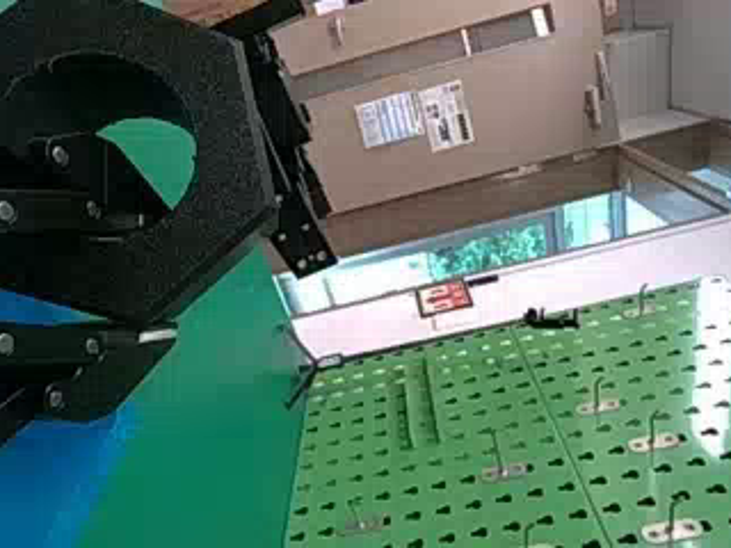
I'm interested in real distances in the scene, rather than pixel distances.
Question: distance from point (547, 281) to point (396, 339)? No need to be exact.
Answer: About 50 centimetres, straight-line.

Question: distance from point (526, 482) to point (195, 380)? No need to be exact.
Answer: About 55 centimetres, straight-line.

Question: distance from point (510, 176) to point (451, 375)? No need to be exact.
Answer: About 178 centimetres, straight-line.

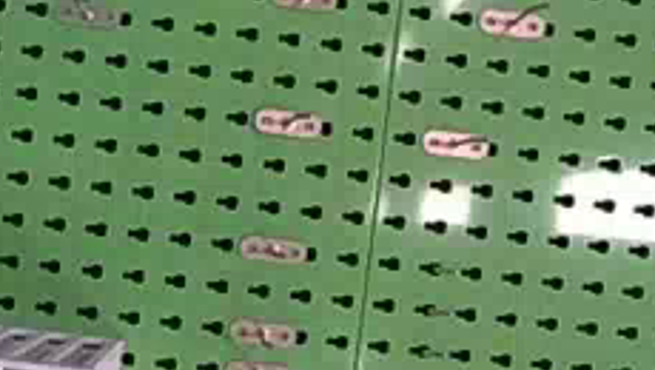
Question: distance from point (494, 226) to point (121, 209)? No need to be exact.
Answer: About 44 centimetres, straight-line.

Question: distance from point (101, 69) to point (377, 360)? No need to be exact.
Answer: About 47 centimetres, straight-line.

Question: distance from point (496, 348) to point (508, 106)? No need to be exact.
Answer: About 29 centimetres, straight-line.

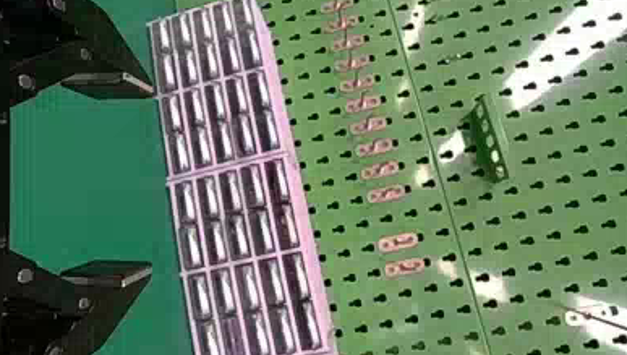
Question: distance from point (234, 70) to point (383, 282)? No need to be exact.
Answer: About 50 centimetres, straight-line.

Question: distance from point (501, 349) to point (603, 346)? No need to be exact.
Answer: About 17 centimetres, straight-line.

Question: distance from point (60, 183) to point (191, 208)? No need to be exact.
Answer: About 24 centimetres, straight-line.

